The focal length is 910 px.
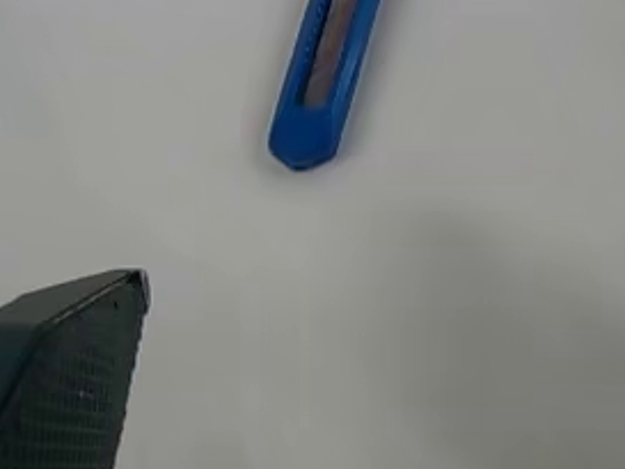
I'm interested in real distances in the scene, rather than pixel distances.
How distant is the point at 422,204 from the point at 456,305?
21mm

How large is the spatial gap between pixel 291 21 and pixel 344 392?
3.37 inches

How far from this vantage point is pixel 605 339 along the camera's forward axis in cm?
13.6

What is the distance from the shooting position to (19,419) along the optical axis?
68 mm

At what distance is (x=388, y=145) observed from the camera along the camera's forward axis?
0.550 feet

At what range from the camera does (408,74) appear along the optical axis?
17.7 centimetres

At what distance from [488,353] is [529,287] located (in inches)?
0.54

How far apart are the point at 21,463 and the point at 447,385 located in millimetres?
82

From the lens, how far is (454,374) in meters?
0.139

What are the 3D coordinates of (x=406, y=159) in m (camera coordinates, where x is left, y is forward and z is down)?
(-0.017, 0.165, -0.014)

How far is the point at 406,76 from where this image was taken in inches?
6.95

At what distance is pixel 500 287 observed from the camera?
146 mm

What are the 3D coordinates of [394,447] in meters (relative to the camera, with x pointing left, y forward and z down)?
(-0.012, 0.134, 0.032)

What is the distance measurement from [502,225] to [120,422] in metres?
0.080

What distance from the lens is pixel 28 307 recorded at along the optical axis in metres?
0.085

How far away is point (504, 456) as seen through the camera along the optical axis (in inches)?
5.13

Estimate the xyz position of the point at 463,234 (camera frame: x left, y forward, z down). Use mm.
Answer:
(-26, 154, 0)
